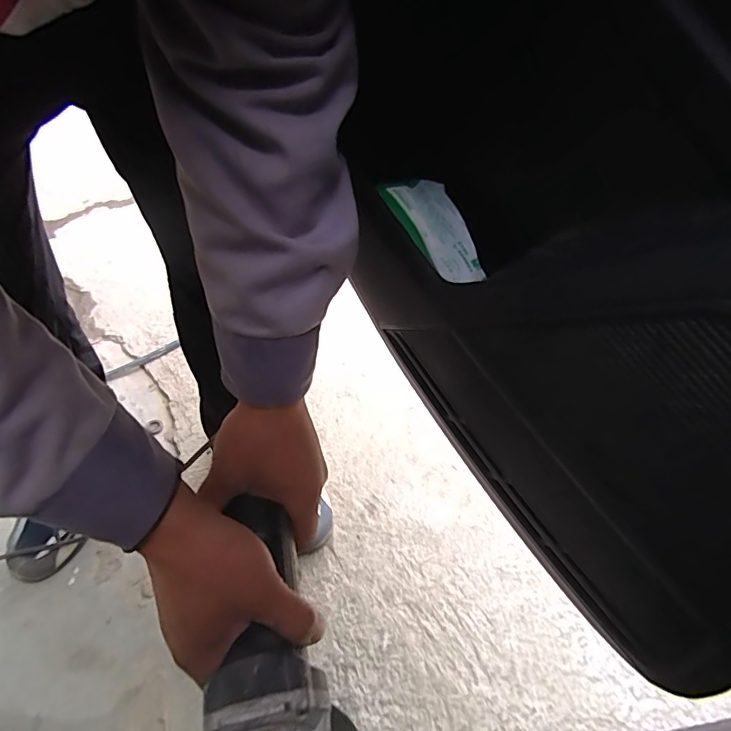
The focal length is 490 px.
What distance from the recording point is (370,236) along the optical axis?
37.9 centimetres

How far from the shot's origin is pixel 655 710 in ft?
2.035

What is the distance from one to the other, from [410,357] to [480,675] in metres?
0.498

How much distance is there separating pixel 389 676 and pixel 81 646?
0.418m

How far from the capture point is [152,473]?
29.9 centimetres

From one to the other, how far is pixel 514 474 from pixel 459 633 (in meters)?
0.485

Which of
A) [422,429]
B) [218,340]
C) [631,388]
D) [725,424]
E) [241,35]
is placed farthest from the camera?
[422,429]

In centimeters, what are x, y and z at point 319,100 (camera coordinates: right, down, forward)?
(-2.7, -15.7, 29.0)

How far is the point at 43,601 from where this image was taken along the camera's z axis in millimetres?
700

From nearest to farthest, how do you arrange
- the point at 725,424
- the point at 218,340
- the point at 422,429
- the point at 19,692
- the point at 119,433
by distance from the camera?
the point at 725,424
the point at 119,433
the point at 218,340
the point at 19,692
the point at 422,429

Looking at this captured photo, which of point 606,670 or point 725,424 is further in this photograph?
point 606,670

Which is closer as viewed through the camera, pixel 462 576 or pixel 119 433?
pixel 119 433

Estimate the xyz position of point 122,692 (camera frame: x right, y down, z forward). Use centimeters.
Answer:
(-31.0, 41.9, 62.6)

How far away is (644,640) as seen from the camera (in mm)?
264

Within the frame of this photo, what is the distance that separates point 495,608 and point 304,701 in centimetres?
50.5

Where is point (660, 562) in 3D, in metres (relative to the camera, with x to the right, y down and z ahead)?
(0.137, 0.091, 0.227)

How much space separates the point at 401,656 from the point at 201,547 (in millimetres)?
479

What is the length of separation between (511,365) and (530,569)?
0.591m

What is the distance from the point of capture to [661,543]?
0.224 m

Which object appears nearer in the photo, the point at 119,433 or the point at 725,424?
the point at 725,424

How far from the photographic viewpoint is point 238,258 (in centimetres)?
31.5

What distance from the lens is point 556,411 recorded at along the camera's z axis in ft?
0.833

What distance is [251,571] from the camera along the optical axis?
31.0 cm
